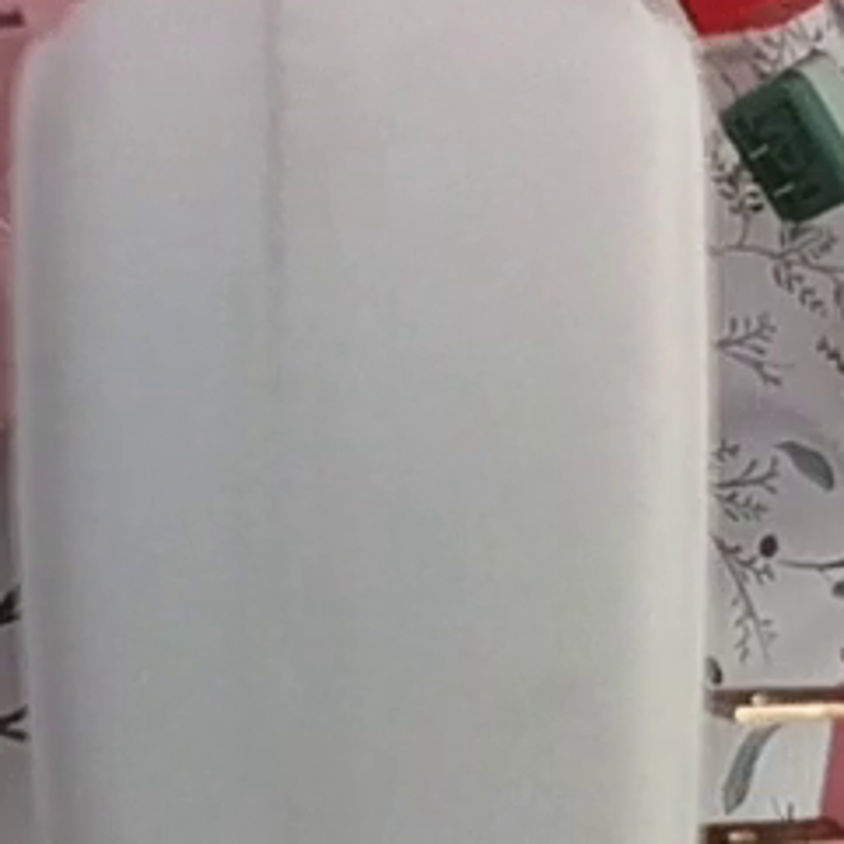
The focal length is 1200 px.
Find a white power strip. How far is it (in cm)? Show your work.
Pixel: (355, 653)
Opposite edges: (22, 619), (705, 619)
Size in the image = 705 - 22 = 683 px
Physical size ≈ 2.9 cm
Distance from the camera = focal length · physical size / size in the image = 1200 · 2.9 / 683 = 5.1 cm
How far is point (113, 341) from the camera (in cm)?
4.5
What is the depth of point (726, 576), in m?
0.282
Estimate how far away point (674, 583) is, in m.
0.048
